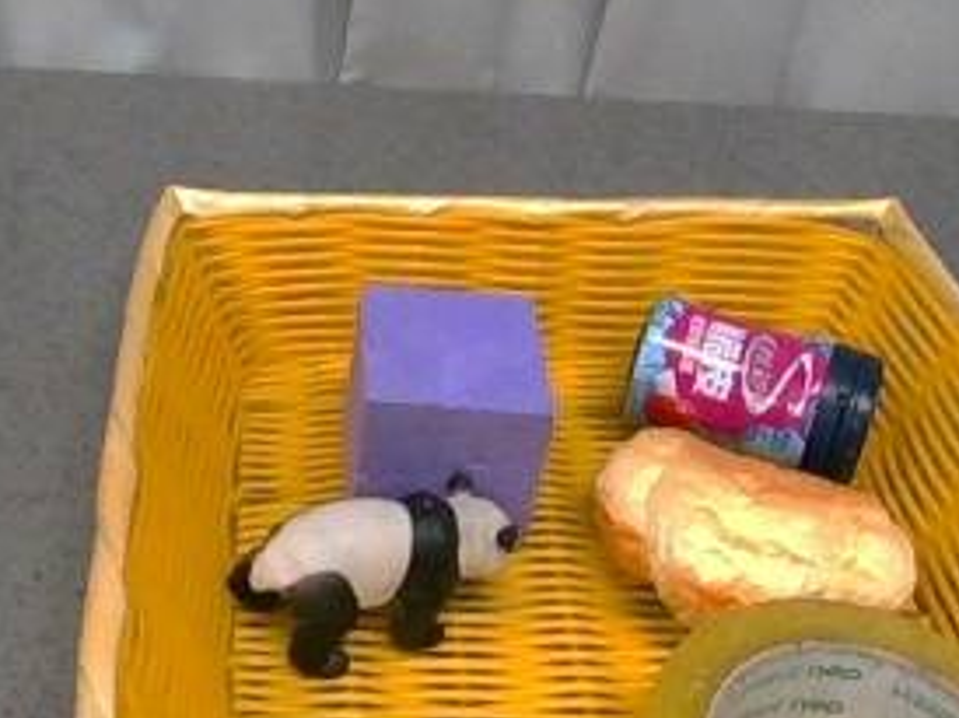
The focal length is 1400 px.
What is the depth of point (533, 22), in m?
0.708
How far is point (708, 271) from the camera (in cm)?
52.8
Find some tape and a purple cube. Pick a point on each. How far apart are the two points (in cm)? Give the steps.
Tape: pixel (845, 688), depth ≈ 37.3 cm
Purple cube: pixel (449, 397), depth ≈ 42.2 cm
Gap across the image ≈ 12.4 cm
Depth gap = 42.2 - 37.3 = 4.9 cm
Distance = √(gap across the image² + depth gap²) = √(12.4² + 4.9²) = 13.3 cm
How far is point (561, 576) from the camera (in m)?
0.450
